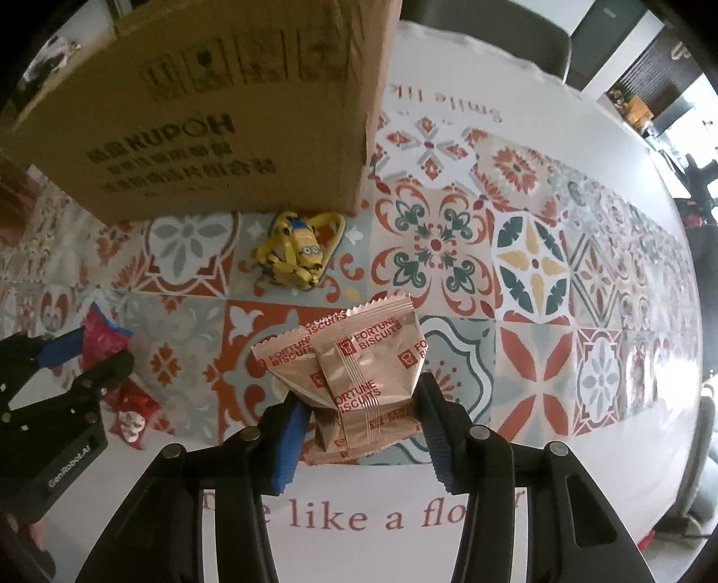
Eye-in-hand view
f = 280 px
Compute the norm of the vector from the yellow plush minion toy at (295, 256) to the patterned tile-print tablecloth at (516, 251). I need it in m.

0.167 metres

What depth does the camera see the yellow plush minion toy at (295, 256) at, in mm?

151 millimetres

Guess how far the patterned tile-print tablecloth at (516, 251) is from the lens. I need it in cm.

19.5 centimetres

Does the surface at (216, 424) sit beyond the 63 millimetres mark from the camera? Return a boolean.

True

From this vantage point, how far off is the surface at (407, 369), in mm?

104 millimetres

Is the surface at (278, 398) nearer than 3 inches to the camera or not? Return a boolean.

False

